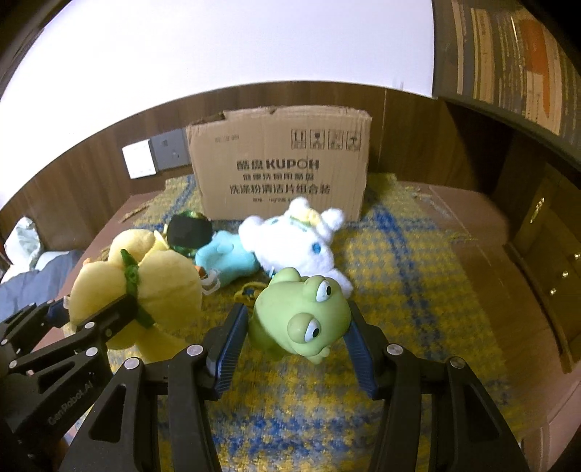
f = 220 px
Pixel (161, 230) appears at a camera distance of 32.2 cm.
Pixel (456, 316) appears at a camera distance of 18.8 cm.
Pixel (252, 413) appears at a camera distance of 13.9 cm.
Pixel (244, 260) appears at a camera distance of 23.7 cm.
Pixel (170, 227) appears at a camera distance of 24.9 cm.
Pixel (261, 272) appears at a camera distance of 25.1 cm.
